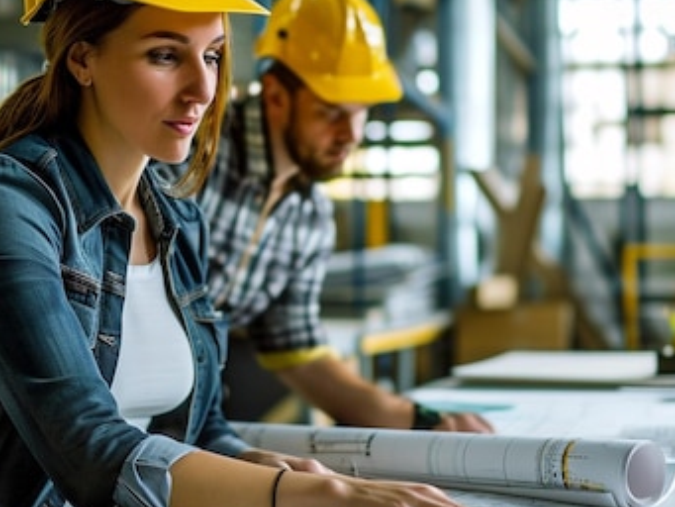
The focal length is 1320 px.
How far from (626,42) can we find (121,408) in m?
14.2

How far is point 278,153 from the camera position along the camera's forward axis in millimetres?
2796

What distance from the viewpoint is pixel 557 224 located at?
36.5 feet

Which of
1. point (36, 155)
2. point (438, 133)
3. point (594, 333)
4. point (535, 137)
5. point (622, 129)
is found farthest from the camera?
point (622, 129)

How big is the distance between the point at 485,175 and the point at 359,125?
14.7 ft

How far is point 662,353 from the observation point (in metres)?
2.96

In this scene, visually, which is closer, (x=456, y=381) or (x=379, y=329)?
(x=456, y=381)

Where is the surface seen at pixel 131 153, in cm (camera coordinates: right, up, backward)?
(-25, 12, -161)

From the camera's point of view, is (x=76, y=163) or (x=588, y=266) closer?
(x=76, y=163)

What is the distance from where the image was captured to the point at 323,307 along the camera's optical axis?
5481 mm

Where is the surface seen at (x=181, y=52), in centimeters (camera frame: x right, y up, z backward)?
(-18, 24, -155)

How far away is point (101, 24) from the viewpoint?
1.54 m

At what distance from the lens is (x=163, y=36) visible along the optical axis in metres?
1.54

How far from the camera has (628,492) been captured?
4.51 feet

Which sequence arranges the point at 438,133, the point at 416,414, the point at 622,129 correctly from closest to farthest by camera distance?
1. the point at 416,414
2. the point at 438,133
3. the point at 622,129

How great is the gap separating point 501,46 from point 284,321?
27.5 feet

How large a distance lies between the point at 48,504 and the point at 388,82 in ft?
5.60

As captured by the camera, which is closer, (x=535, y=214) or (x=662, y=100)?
(x=535, y=214)

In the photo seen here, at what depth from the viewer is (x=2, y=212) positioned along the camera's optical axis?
134 centimetres

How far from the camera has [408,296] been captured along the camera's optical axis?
614 cm

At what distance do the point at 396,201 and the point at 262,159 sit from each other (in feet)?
37.7

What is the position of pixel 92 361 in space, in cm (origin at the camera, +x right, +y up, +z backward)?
(-25, -11, -133)

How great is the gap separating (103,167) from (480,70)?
6.26 metres
